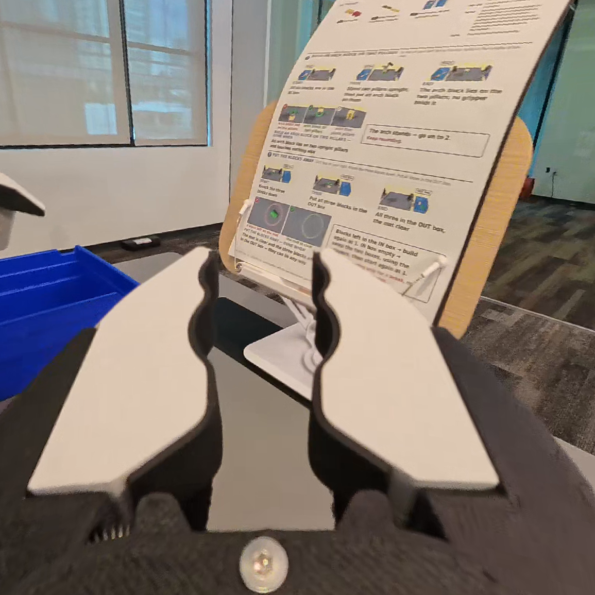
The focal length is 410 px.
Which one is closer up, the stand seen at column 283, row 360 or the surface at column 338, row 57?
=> The surface at column 338, row 57.
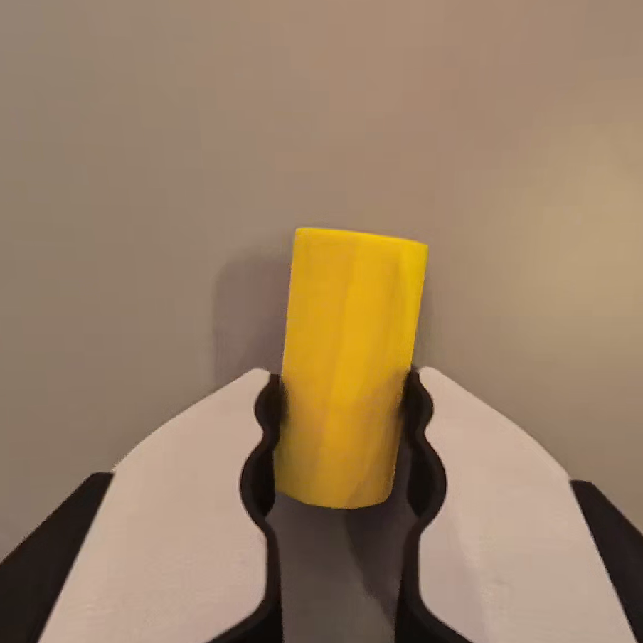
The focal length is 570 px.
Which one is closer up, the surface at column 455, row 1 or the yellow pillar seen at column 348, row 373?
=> The yellow pillar seen at column 348, row 373.
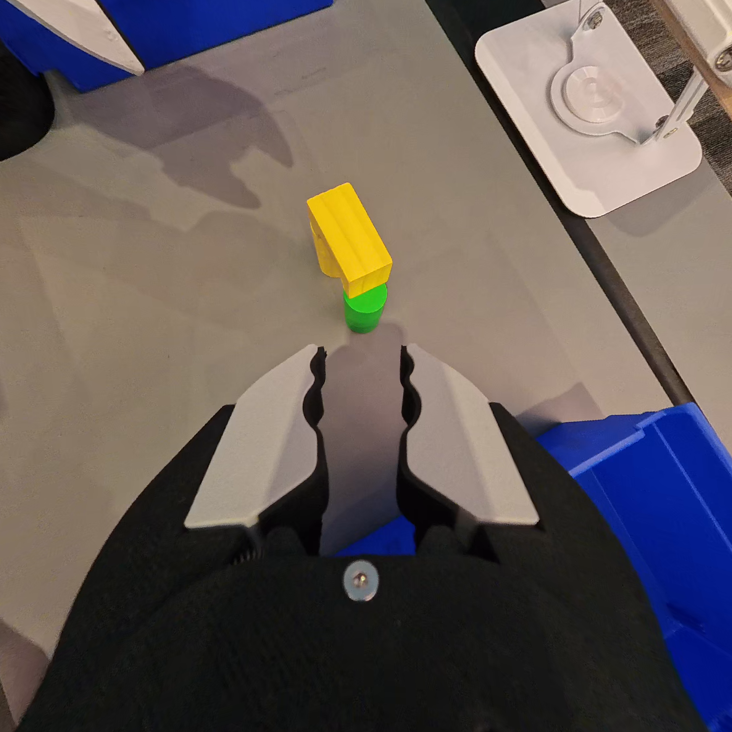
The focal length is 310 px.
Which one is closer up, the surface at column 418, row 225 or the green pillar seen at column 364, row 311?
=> The green pillar seen at column 364, row 311.
